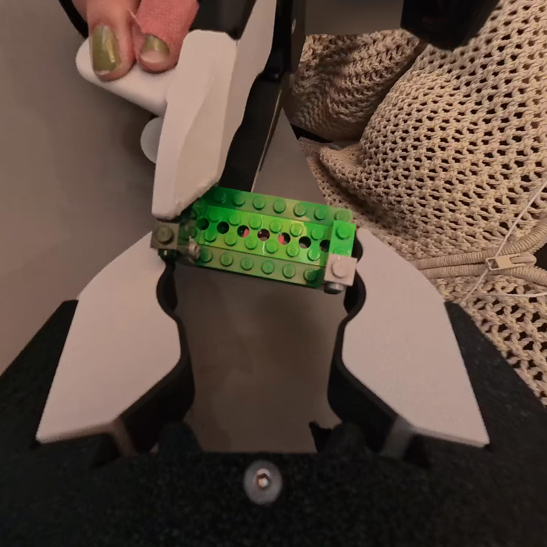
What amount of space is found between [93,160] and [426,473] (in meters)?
0.171

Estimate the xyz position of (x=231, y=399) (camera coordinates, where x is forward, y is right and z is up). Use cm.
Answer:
(14.8, -1.9, -5.4)

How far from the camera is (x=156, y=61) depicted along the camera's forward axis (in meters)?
0.094

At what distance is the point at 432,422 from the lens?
65 millimetres

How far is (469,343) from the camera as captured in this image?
8.1cm

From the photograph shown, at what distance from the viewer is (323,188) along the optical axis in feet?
1.188

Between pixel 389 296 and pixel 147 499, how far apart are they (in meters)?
0.072

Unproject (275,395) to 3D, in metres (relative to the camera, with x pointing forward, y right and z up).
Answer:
(0.162, 0.000, -0.057)

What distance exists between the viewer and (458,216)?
0.756 ft

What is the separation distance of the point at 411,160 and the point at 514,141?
2.39 inches

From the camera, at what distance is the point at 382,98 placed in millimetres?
309

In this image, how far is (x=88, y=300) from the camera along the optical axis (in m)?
0.087

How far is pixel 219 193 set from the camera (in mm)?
125

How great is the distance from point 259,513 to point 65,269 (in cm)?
11.8

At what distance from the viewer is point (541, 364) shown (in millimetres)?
200

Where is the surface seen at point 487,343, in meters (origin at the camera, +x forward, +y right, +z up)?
(0.081, 0.050, -0.016)

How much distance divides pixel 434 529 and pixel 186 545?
3.3 cm
